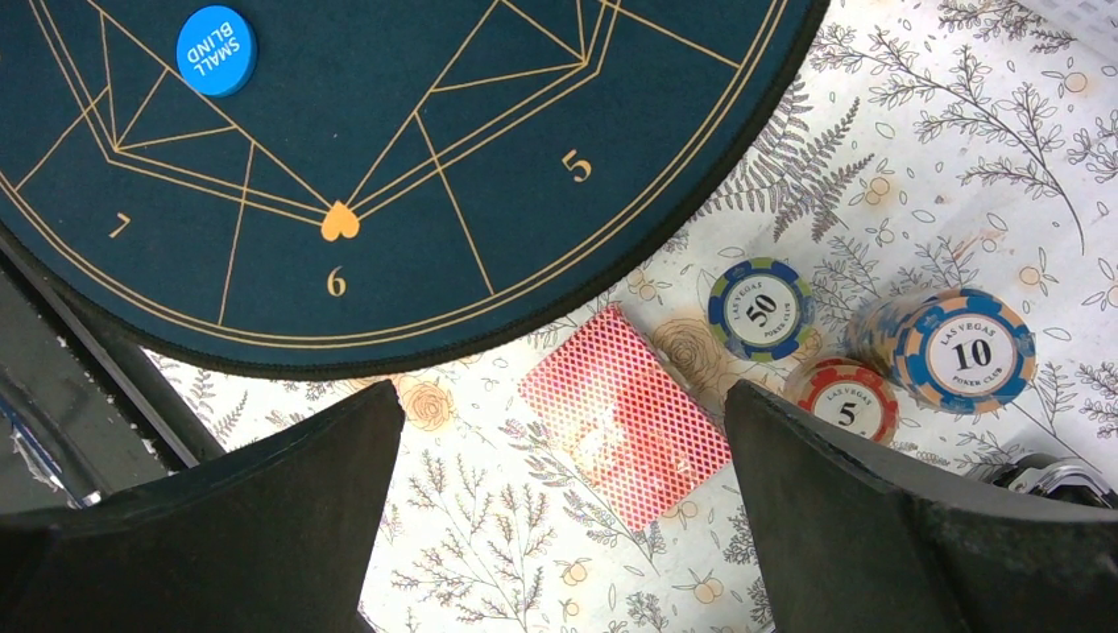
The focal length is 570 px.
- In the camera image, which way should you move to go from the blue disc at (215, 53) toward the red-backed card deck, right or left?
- Right.
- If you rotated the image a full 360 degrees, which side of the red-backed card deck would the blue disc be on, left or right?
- Left.
